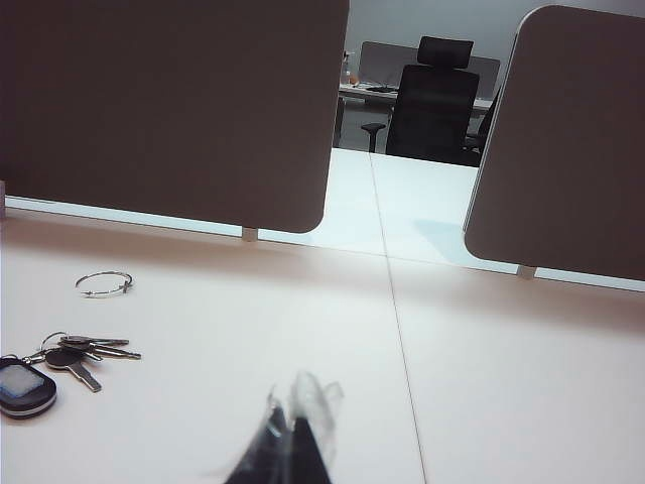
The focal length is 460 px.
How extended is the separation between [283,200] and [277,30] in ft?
0.677

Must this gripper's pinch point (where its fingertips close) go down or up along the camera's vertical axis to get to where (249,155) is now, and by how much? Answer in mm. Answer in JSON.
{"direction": "up", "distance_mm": 151}

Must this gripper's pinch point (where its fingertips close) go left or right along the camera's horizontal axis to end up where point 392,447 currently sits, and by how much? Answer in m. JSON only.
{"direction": "right", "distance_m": 0.055}

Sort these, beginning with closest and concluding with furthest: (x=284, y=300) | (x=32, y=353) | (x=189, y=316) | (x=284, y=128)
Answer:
(x=32, y=353)
(x=189, y=316)
(x=284, y=300)
(x=284, y=128)

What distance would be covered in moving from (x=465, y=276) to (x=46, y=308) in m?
0.500

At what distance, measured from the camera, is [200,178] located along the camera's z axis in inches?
23.94

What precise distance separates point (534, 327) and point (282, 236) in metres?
0.360

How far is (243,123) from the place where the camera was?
0.576 m

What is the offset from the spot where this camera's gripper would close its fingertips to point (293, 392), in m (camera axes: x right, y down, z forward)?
(-0.022, 0.087, 0.289)

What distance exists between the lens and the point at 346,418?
0.364m

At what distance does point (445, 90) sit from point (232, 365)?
2691 millimetres

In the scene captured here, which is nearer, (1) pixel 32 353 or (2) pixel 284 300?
(1) pixel 32 353

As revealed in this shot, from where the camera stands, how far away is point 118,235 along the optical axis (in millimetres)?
620

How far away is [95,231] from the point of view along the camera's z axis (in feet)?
2.037

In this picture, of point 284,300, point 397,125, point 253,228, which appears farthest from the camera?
point 397,125

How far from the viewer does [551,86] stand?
54.5 centimetres

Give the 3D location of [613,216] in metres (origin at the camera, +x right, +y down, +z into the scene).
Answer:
(0.373, -0.036, 0.609)

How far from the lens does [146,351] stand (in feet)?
1.342

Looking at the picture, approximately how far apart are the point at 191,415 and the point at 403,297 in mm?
293

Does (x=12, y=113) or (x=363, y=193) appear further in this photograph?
(x=363, y=193)

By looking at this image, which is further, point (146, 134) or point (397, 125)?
point (397, 125)

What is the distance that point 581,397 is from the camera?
0.425 metres

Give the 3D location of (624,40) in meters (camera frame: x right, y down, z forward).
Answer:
(0.334, -0.230, 0.520)

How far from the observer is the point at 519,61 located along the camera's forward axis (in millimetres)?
536

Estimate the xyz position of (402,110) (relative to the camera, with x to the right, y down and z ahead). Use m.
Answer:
(0.450, -0.836, 2.884)

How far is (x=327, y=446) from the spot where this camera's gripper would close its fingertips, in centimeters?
26.6

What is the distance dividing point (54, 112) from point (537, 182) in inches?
24.39
